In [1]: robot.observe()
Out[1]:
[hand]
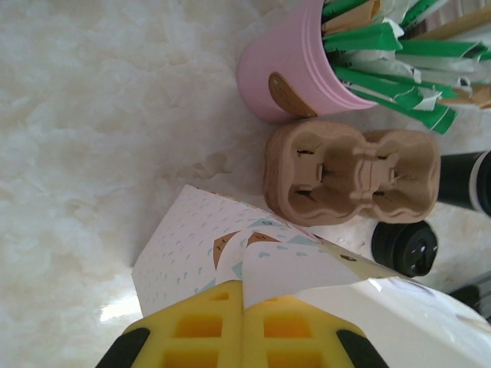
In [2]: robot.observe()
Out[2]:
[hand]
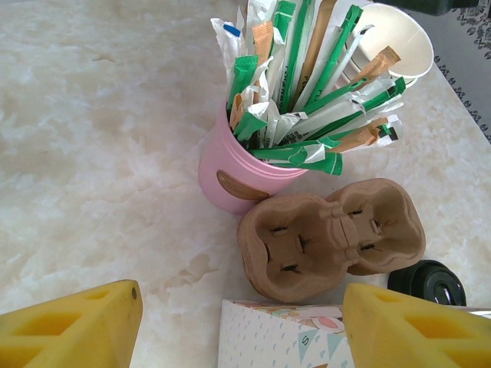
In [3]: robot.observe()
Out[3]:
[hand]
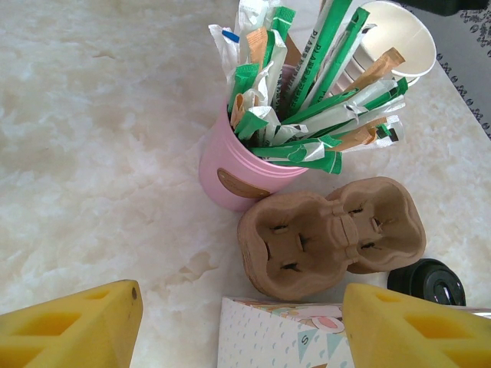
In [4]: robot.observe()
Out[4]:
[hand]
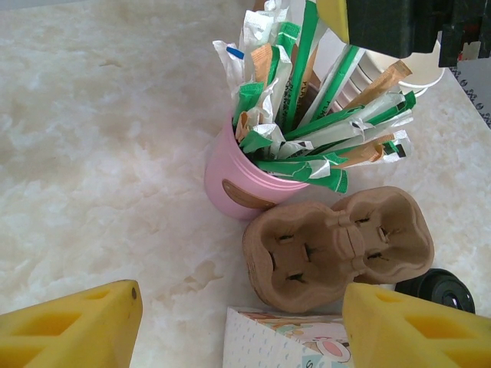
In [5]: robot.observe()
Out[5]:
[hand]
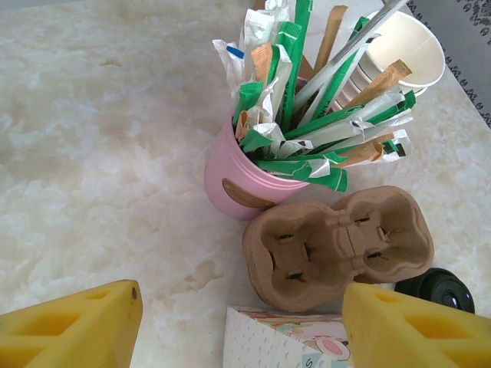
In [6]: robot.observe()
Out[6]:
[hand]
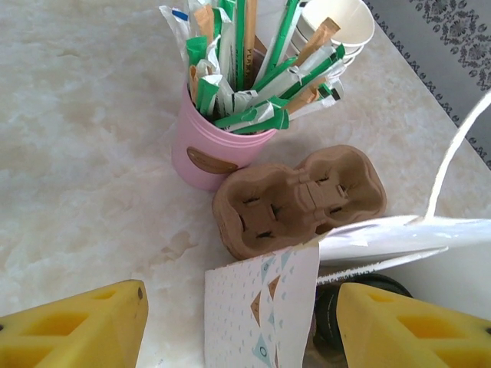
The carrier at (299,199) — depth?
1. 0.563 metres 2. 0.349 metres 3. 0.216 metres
2.
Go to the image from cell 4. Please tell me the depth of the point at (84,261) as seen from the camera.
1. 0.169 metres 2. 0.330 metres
2.
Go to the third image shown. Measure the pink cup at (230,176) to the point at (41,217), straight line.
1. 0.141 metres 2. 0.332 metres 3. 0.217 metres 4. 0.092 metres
3.
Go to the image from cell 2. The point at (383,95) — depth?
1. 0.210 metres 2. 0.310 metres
1.
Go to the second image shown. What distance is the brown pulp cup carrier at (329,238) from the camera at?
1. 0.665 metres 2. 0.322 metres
2.
